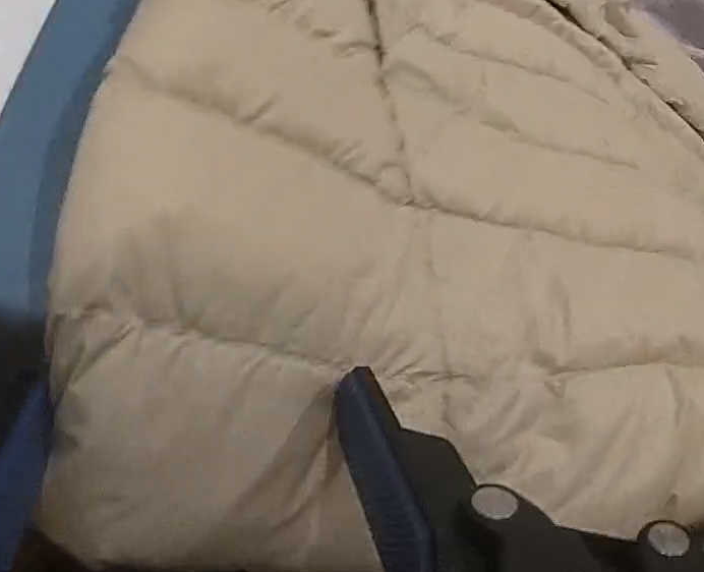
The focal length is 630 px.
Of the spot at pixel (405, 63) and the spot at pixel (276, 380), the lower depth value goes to the spot at pixel (276, 380).
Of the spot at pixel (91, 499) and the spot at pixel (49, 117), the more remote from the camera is the spot at pixel (49, 117).
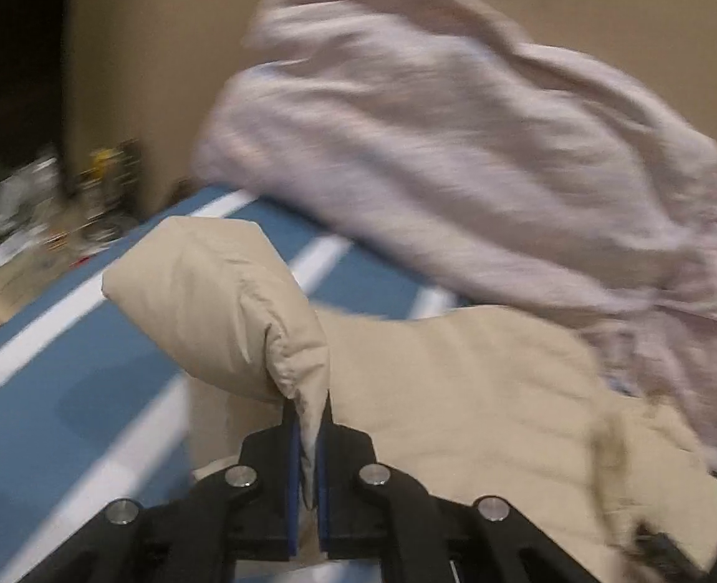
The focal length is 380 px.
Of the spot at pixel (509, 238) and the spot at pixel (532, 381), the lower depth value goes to the spot at pixel (532, 381).
